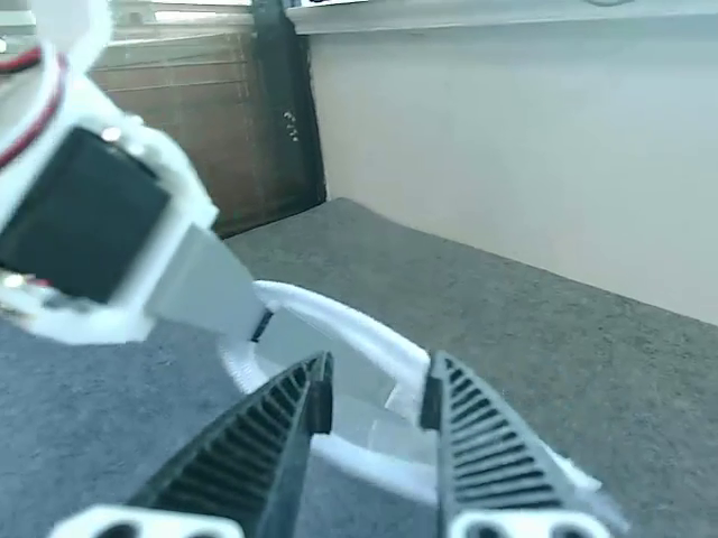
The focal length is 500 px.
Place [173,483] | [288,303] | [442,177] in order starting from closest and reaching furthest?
1. [173,483]
2. [288,303]
3. [442,177]

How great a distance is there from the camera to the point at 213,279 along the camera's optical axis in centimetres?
13.4

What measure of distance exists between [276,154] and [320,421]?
2.026 feet

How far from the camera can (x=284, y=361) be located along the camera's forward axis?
197mm

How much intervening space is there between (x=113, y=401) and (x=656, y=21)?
495mm

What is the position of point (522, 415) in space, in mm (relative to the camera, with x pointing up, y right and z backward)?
(-103, 105, -357)

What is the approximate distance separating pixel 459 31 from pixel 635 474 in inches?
15.19

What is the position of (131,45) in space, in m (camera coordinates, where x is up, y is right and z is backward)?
(0.237, -0.255, -0.537)

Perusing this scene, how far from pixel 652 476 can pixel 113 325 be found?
318mm

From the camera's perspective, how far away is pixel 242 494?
3.26 inches

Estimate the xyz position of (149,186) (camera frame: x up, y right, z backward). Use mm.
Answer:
(18, -48, -110)

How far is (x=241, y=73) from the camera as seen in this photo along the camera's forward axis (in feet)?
2.04

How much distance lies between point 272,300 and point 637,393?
0.30 metres

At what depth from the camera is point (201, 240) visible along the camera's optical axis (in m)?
0.12

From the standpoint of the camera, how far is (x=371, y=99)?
58.7cm

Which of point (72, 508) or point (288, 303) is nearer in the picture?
point (288, 303)

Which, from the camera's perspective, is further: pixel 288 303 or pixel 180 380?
pixel 180 380

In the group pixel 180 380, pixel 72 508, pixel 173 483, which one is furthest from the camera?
pixel 180 380

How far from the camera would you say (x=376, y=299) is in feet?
1.67

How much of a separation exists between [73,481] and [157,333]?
173 millimetres

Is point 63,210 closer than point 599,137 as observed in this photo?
Yes

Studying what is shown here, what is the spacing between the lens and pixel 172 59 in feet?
1.86

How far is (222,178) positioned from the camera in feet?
2.16
